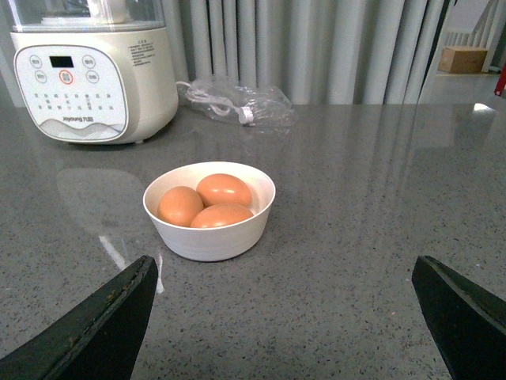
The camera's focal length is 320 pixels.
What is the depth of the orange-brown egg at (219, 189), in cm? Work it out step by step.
True size ≈ 5.2 cm
Opposite edges: (197, 189), (250, 190)
Size in pixels = sqrt((250 - 197)^2 + (190 - 189)^2) = 53 px
Depth = focal length * true size / size in pixels = 320 * 5.2 / 53 = 31.4 cm
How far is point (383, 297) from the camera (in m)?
0.24
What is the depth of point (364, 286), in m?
0.25
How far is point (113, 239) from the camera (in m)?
0.30
